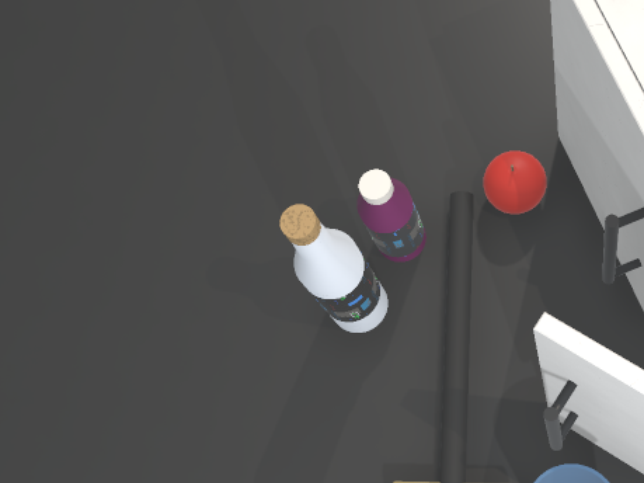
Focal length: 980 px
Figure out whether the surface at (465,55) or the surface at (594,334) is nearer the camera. the surface at (594,334)
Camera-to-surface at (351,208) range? 105.2cm
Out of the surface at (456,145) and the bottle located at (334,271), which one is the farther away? the surface at (456,145)
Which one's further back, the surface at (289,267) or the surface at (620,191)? the surface at (289,267)
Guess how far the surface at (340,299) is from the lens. 90.0cm
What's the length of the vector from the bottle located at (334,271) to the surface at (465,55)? 35.4cm
